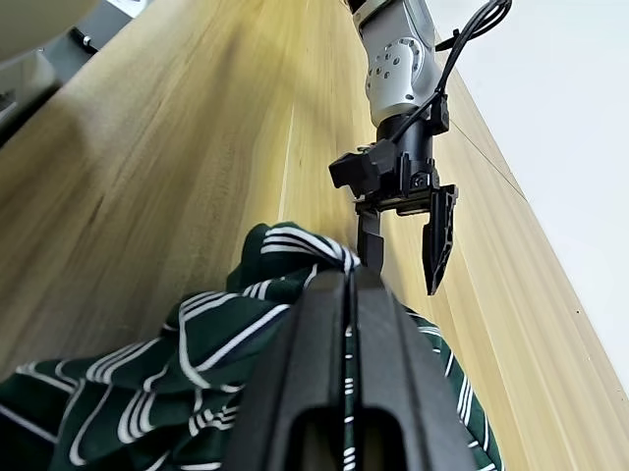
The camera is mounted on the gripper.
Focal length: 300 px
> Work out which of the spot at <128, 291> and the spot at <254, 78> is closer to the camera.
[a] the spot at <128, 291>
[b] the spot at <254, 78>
[a] the spot at <128, 291>
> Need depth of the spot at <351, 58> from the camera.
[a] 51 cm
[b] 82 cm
[a] 51 cm
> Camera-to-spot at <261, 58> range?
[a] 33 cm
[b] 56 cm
[a] 33 cm
